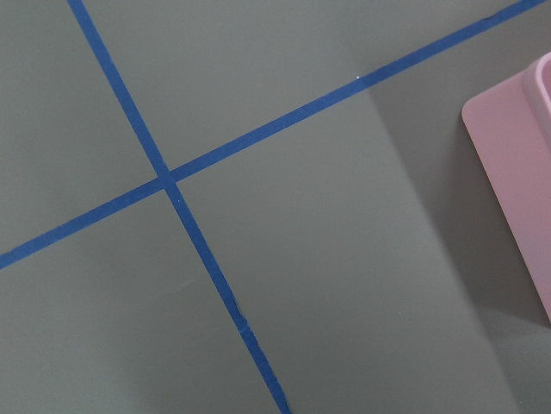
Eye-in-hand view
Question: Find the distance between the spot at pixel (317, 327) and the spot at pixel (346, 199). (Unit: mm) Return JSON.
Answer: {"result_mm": 111}

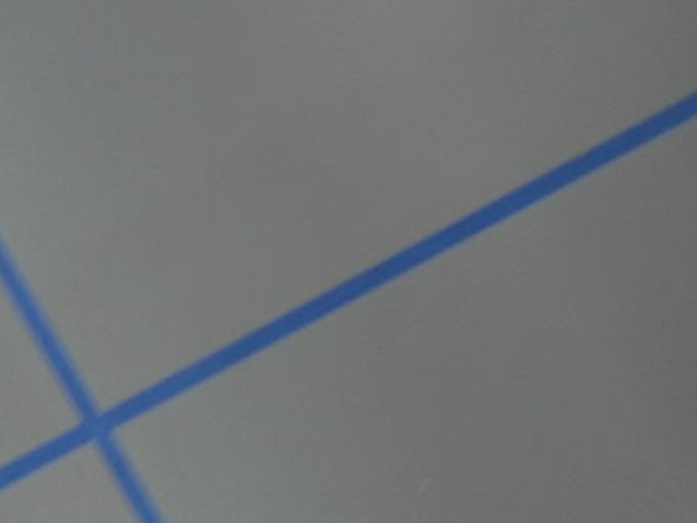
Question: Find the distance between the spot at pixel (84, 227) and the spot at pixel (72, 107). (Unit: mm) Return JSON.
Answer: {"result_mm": 57}

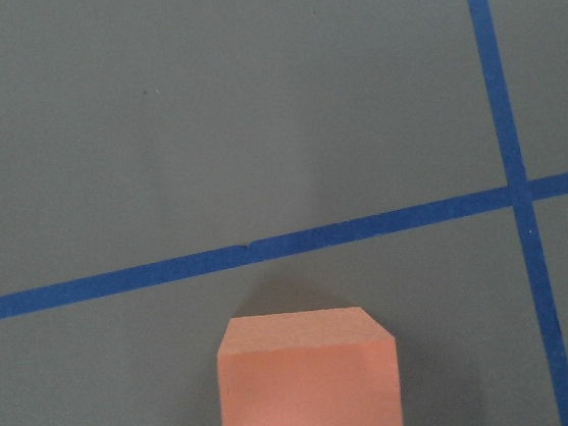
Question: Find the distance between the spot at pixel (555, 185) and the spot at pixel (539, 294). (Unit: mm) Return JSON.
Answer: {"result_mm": 50}

